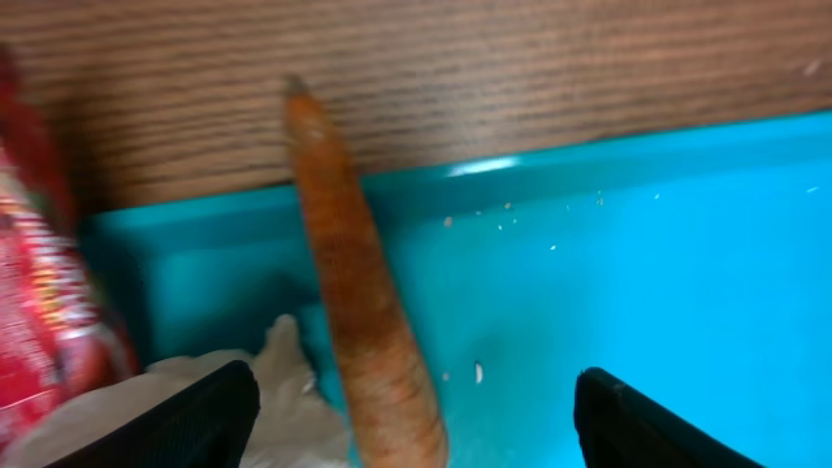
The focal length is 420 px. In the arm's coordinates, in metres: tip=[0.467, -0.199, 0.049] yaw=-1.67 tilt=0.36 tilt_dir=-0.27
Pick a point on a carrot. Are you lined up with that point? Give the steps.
Carrot: at (388, 388)
Where the gripper would land: (408, 351)
Error right in the picture: about -0.005 m
Error up in the picture: about -0.010 m
Picture right, in the arm's axes = (cos(yaw), sin(yaw)) = (cos(-1.67), sin(-1.67)) = (-0.099, -0.995)
Picture up, in the arm's axes = (-sin(yaw), cos(yaw)) = (0.995, -0.099)
Move = error right * picture right + error up * picture up = -0.005 * (-0.099, -0.995) + (-0.010) * (0.995, -0.099) = (-0.009, 0.006) m
New position = tip + move = (0.467, -0.199) + (-0.009, 0.006) = (0.458, -0.193) m
Distance to move = sqrt((-0.009)^2 + 0.006^2) = 0.011 m
Lined up (within 0.02 m)? 0.011 < 0.02, so yes
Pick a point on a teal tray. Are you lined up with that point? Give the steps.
Teal tray: at (645, 272)
Where the gripper would land: (408, 351)
Error right in the picture: about 0.082 m
Error up in the picture: about 0.016 m
Picture right, in the arm's axes = (cos(yaw), sin(yaw)) = (cos(-1.67), sin(-1.67)) = (-0.099, -0.995)
Picture up, in the arm's axes = (-sin(yaw), cos(yaw)) = (0.995, -0.099)
Move = error right * picture right + error up * picture up = 0.082 * (-0.099, -0.995) + 0.016 * (0.995, -0.099) = (0.008, -0.083) m
New position = tip + move = (0.467, -0.199) + (0.008, -0.083) = (0.475, -0.282) m
Distance to move = sqrt(0.008^2 + (-0.083)^2) = 0.083 m
Lined up (within 0.02 m)? 0.083 >= 0.02, so no
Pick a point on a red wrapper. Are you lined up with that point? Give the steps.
Red wrapper: at (68, 356)
Where the gripper would land: (408, 351)
Error right in the picture: about -0.084 m
Error up in the picture: about 0.003 m
Picture right, in the arm's axes = (cos(yaw), sin(yaw)) = (cos(-1.67), sin(-1.67)) = (-0.099, -0.995)
Picture up, in the arm's axes = (-sin(yaw), cos(yaw)) = (0.995, -0.099)
Move = error right * picture right + error up * picture up = -0.084 * (-0.099, -0.995) + 0.003 * (0.995, -0.099) = (0.011, 0.083) m
New position = tip + move = (0.467, -0.199) + (0.011, 0.083) = (0.478, -0.116) m
Distance to move = sqrt(0.011^2 + 0.083^2) = 0.084 m
Lined up (within 0.02 m)? 0.084 >= 0.02, so no
